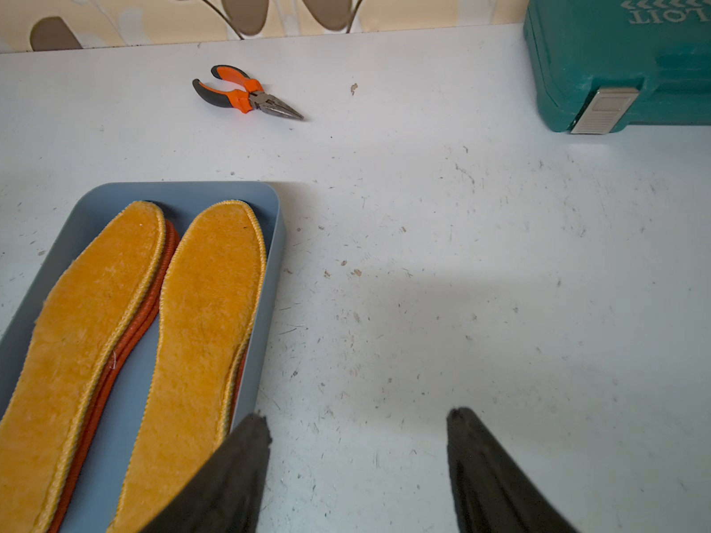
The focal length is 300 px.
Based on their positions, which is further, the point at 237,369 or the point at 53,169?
the point at 53,169

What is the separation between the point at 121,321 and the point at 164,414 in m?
0.078

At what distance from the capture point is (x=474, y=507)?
81 millimetres

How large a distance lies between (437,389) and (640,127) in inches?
12.31

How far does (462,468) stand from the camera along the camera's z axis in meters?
0.090

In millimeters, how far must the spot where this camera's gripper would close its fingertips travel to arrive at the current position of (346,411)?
122

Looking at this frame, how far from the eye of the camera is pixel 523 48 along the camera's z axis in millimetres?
361

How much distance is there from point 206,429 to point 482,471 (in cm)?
17.0

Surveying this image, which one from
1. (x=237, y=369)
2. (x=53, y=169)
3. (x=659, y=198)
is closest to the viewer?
(x=237, y=369)

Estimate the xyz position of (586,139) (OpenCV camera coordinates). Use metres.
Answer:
(0.224, -0.116, 0.291)

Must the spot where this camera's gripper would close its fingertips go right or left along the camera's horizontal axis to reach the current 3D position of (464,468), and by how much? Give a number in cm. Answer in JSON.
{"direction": "right", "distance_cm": 3.2}

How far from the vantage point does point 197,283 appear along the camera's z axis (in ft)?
0.735

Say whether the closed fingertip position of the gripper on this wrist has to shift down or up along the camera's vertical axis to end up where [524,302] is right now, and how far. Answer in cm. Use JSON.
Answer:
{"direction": "up", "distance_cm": 2.4}

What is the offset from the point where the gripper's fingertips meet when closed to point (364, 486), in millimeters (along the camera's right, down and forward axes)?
(6, 81, 95)

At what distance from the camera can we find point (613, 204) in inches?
10.21

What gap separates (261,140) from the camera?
1.089 feet

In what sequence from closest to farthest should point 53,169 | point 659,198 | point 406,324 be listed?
point 406,324 < point 659,198 < point 53,169

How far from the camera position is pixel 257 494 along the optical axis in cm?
9.2

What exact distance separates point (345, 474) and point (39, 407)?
0.208 m

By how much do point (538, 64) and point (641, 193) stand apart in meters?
0.152

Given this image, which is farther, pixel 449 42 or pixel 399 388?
pixel 449 42

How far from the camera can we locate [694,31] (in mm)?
263

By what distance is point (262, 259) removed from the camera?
0.764ft

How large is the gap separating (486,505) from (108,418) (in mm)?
263

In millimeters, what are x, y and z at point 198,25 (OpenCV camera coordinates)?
(-233, -335, 434)

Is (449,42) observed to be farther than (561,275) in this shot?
Yes

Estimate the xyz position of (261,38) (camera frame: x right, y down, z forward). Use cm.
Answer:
(-13.6, -31.0, 42.7)
